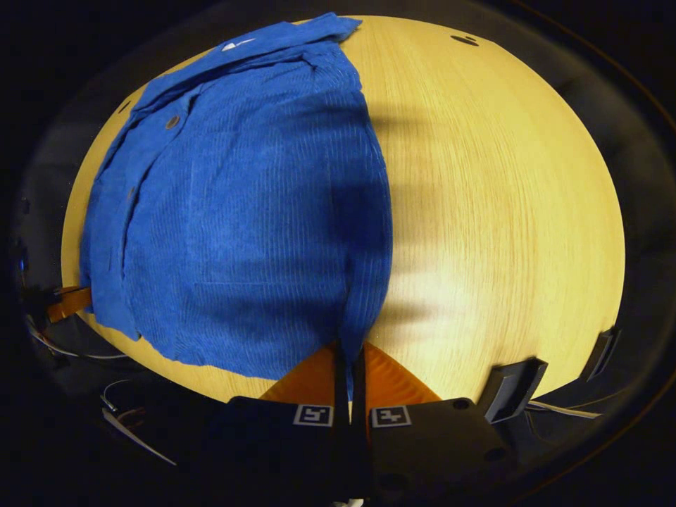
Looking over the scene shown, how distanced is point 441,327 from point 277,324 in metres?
0.105

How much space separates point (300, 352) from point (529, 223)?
0.636 feet

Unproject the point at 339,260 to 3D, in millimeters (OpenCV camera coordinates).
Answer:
(1, 4, 127)

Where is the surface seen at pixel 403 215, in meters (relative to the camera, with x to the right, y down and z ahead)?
(0.042, -0.028, 0.138)

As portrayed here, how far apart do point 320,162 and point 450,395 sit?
0.212 m

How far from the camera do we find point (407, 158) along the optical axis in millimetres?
140

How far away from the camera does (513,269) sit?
4.89 inches

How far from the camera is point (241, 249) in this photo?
13.4 cm

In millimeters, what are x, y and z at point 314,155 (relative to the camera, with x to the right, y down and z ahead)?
(-15, -71, 131)

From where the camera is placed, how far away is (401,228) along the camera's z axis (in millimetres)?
138

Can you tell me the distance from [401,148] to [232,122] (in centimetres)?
13.6

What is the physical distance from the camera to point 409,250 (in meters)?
0.137

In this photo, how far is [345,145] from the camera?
0.421 feet

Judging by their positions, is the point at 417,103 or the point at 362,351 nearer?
the point at 362,351

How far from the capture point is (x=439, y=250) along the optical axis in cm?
13.4

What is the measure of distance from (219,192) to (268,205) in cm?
4.5

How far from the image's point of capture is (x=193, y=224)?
0.462 feet

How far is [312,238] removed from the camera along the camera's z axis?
12.9 centimetres

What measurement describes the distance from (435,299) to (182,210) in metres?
0.198
